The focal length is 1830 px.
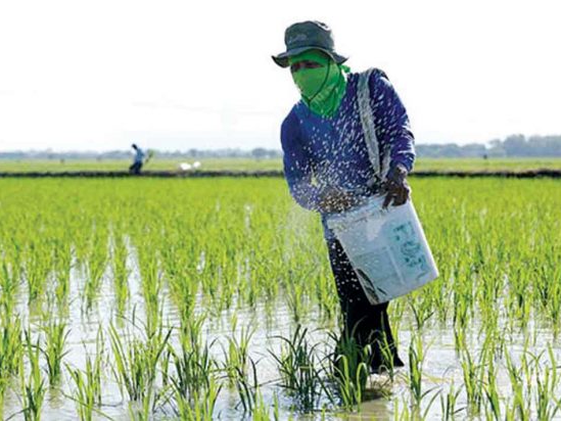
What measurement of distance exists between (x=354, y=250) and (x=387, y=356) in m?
0.33

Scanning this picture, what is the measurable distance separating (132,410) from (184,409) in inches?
19.4

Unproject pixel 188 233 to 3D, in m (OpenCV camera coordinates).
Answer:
(-0.68, 0.17, 13.41)

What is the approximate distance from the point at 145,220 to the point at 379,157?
11368 mm

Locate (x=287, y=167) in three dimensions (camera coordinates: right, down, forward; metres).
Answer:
(0.02, -0.14, 5.77)

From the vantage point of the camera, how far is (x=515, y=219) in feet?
48.1

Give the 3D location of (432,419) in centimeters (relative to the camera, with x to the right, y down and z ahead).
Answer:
(39, 54, 472)

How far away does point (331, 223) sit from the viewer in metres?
5.48

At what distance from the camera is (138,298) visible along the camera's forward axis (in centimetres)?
920

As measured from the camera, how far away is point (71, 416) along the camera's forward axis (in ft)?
16.4

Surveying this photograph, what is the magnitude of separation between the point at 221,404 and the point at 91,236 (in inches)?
339

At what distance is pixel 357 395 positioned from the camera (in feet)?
15.5

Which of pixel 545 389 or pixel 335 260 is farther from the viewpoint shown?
pixel 335 260

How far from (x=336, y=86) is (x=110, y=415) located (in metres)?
1.22

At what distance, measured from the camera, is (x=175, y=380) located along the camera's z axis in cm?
504

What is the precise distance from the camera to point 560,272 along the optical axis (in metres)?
7.67

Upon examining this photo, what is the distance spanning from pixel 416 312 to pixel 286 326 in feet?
2.17

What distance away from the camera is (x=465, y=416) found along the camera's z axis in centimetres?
473

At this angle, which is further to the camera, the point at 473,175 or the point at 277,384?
the point at 473,175

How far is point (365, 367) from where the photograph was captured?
16.3ft

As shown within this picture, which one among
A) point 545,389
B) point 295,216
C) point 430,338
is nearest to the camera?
point 545,389

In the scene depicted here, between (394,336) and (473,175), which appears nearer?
(394,336)

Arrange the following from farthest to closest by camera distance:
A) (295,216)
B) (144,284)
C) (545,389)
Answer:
(295,216) > (144,284) > (545,389)
